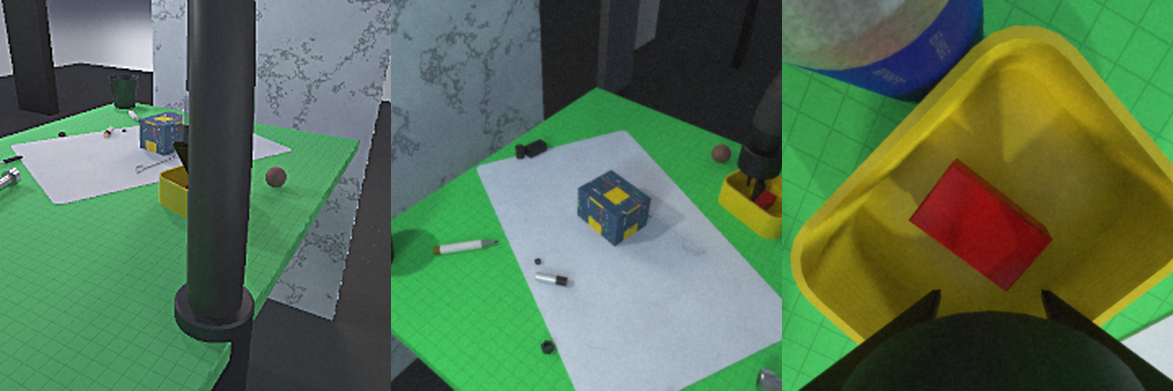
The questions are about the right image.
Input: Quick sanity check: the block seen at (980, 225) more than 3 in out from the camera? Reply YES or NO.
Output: YES
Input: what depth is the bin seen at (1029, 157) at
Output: 15.0 cm from the camera.
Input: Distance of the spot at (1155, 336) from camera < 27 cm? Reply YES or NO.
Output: YES
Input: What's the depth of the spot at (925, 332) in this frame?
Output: Roughly 5.7 cm.
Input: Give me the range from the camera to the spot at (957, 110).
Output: 14.7 cm from the camera.
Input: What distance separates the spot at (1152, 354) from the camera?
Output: Estimated at 17.3 cm.
